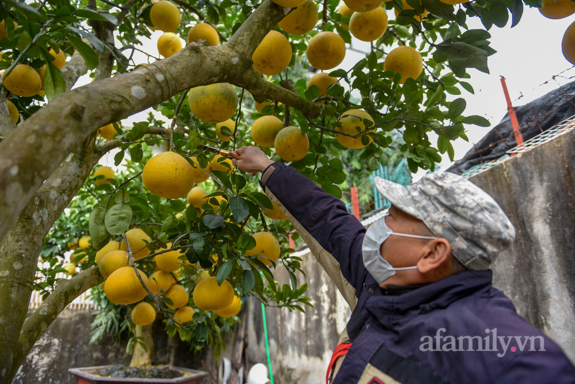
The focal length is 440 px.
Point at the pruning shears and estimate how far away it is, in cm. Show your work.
Position in the image: (222, 152)
Edge pixels: (197, 145), (241, 157)
Size in pixels = sqrt((241 - 197)**2 + (157 - 145)**2) = 46 px
Real size ~ 12.4 cm
Depth = focal length * real size / size in pixels = 440 * 12.4 / 46 = 118.6 cm
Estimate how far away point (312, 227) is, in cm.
108.6
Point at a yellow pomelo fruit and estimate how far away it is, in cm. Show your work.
Position in the image: (168, 175)
Edge pixels: (143, 170), (193, 181)
Size in pixels = sqrt((193 - 143)**2 + (181 - 170)**2) = 51 px
Real size ~ 12.2 cm
Depth = focal length * real size / size in pixels = 440 * 12.2 / 51 = 105.3 cm
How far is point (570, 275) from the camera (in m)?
1.25
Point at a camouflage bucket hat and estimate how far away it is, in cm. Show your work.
Position in the image: (455, 215)
Edge pixels: (376, 177), (508, 246)
Size in pixels = sqrt((508 - 376)**2 + (246 - 177)**2) = 149 px
Real size ~ 26.4 cm
Depth = focal length * real size / size in pixels = 440 * 26.4 / 149 = 78.0 cm
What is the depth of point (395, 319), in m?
0.79
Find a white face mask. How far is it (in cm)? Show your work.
Position in the image: (375, 247)
Edge pixels: (379, 283), (383, 216)
Size in pixels = sqrt((383 - 379)**2 + (283 - 216)**2) = 67 px
Real size ~ 13.2 cm
Depth = focal length * real size / size in pixels = 440 * 13.2 / 67 = 86.7 cm
